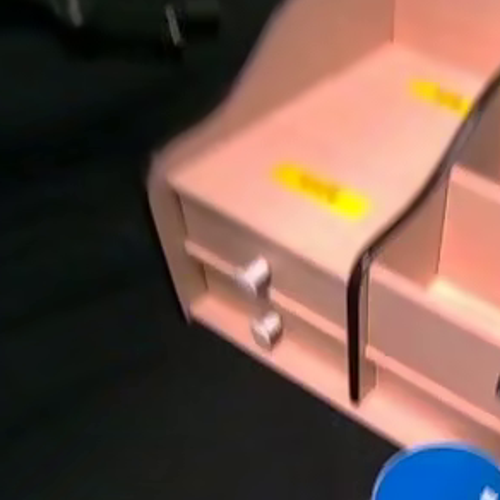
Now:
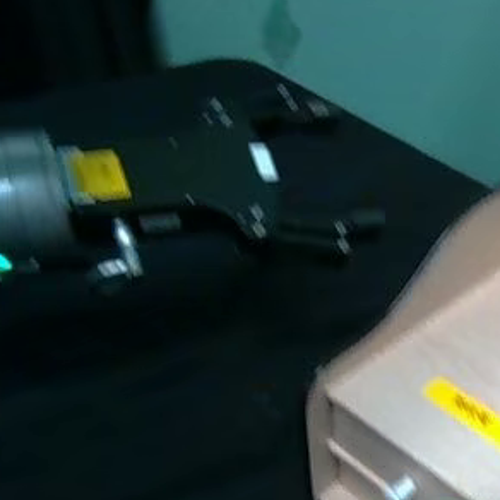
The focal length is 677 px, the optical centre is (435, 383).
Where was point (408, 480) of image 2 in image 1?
[261, 261]
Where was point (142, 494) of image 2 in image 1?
[3, 323]
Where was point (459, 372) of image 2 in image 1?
[308, 156]
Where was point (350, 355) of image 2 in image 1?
[187, 140]
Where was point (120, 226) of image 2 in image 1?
out of view
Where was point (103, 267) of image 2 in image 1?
out of view
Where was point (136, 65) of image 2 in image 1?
out of view
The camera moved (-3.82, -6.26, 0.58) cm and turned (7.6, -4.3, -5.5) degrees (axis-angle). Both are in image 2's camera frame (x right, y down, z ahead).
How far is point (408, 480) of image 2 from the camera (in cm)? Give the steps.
Match in image 1: (261, 261)
Lens distortion: small
Without the rotation = (261, 261) rotated by (-7.6, 4.3, 5.5) degrees = (324, 340)
Shift in y = 340 - 480 = -140 px
Pixels from centre = 340 - 383 = -43 px
Depth = (focal length × move down - pixels from centre × move ahead) / shift = (677 × (-6.26) - (-43) × 0.58) / (-140) = (-4238.02 - (-24.94)) / (-140) = -4213.08 / (-140) = 30.1 cm
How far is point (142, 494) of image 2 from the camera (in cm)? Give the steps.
Match in image 1: (3, 323)
Lens distortion: too large to triangulate
Depth by eye ≈ 35.5 cm
